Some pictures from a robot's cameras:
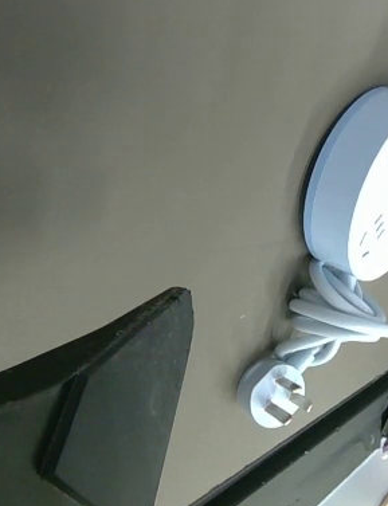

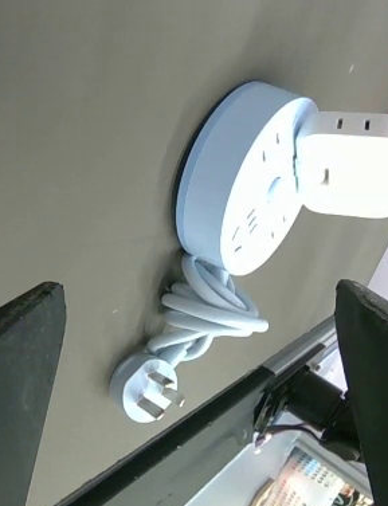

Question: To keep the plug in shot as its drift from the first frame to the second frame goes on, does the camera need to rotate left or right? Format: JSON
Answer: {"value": "left"}

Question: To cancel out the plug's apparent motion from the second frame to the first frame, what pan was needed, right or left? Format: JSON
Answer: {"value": "right"}

